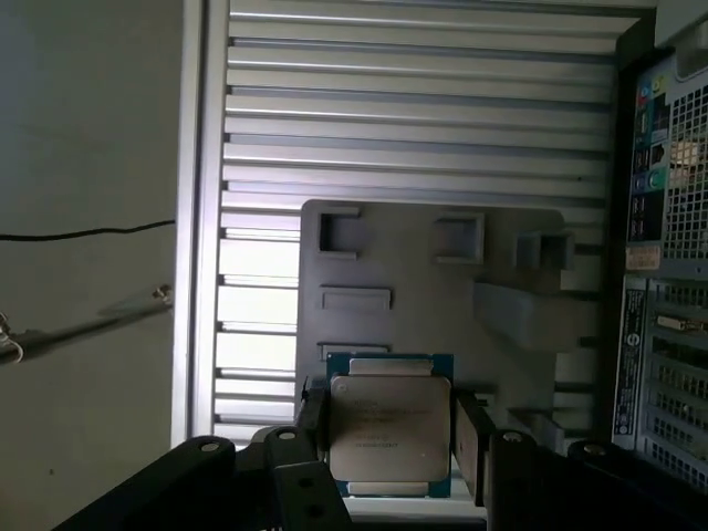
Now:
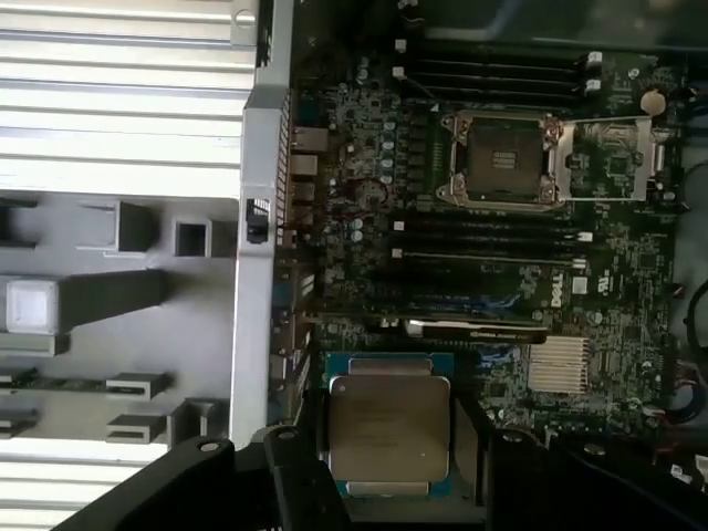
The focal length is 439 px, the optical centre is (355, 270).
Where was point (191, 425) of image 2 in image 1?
hidden
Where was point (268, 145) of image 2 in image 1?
out of view
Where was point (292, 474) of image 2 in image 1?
on the gripper
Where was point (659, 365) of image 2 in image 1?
out of view
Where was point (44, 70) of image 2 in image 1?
[367, 79]
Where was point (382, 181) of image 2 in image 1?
out of view
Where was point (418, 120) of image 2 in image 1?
out of view
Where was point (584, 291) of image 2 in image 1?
out of view
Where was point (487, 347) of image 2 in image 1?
out of view
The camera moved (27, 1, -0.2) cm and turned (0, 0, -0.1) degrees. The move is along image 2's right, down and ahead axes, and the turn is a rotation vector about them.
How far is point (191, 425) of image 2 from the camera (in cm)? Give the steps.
Same point in image 1: hidden, so can't triangulate
Depth ≈ 35.6 cm
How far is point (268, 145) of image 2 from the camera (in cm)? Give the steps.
Same point in image 1: out of view, so can't triangulate
Depth ≈ 19.3 cm
